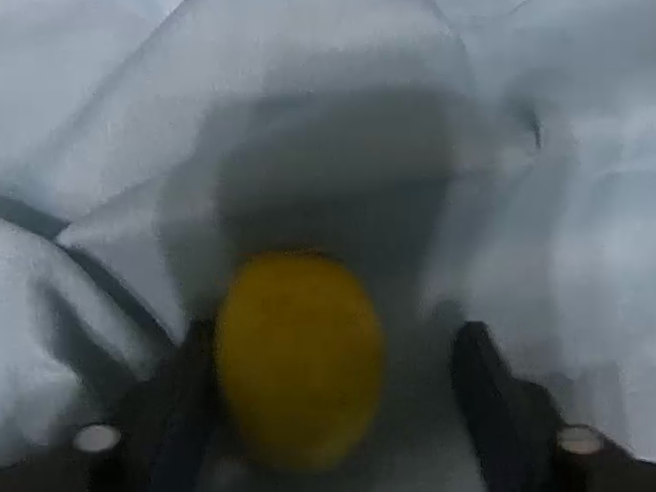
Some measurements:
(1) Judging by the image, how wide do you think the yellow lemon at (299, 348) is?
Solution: About 3.1 cm.
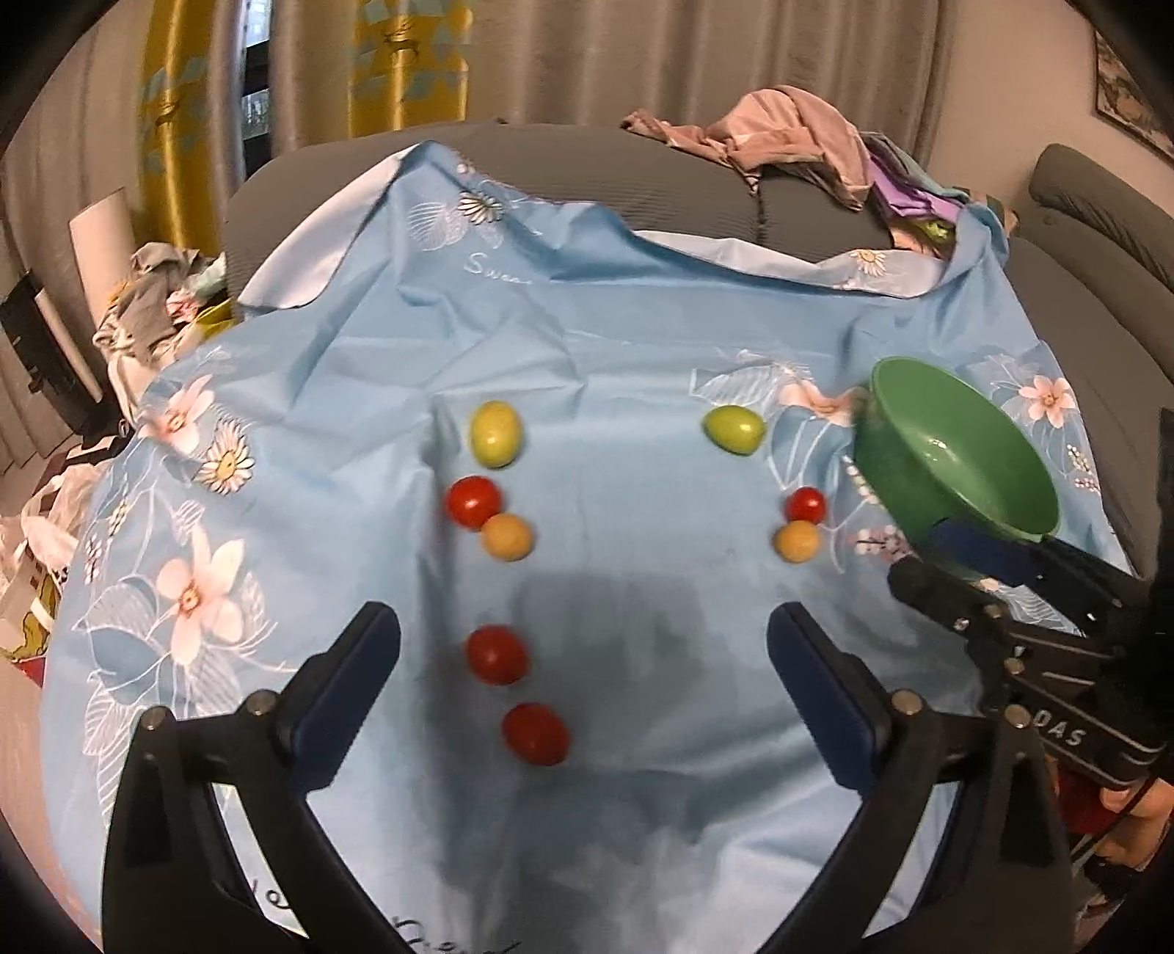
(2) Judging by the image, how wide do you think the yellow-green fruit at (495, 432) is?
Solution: About 3.4 cm.
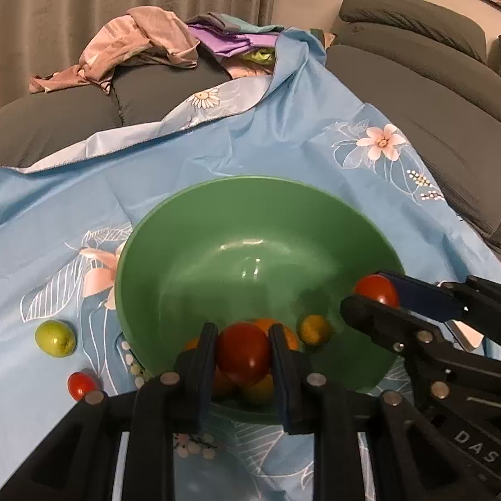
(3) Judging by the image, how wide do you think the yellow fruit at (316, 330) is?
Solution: About 2.6 cm.
